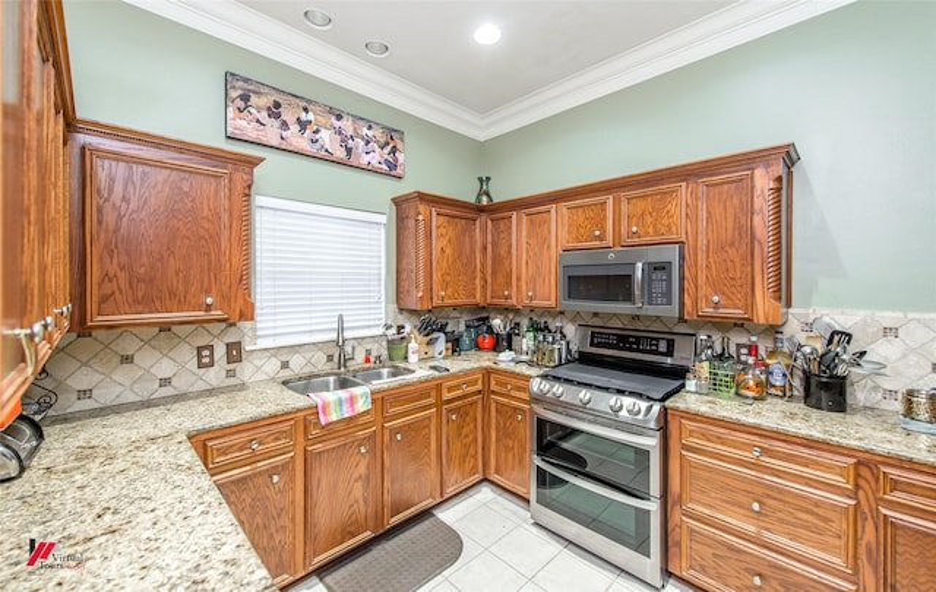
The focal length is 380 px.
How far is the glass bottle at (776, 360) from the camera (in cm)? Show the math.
Edges: (778, 330), (777, 396)
Physical size ≈ 36.9 cm
Apparent size = √((778 − 777)² + (396 − 330)²) = 66 px
Depth = focal length × physical size ÷ apparent size = 380 × 36.9 ÷ 66 = 212.5 cm
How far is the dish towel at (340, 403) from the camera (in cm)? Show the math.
Edges: (316, 409), (371, 401)
Physical size ≈ 31.5 cm
Apparent size = √((371 − 316)² + (409 − 401)²) = 56 px
Depth = focal length × physical size ÷ apparent size = 380 × 31.5 ÷ 56 = 213.8 cm
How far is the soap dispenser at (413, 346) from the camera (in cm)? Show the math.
Edges: (413, 333), (413, 364)
Physical size ≈ 24.7 cm
Apparent size = 364 − 333 = 31 px
Depth = focal length × physical size ÷ apparent size = 380 × 24.7 ÷ 31 = 302.8 cm
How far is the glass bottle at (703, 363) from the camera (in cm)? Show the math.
Edges: (707, 335), (699, 392)
Physical size ≈ 34.3 cm
Apparent size = √((707 − 699)² + (392 − 335)²) = 58 px
Depth = focal length × physical size ÷ apparent size = 380 × 34.3 ÷ 58 = 224.7 cm
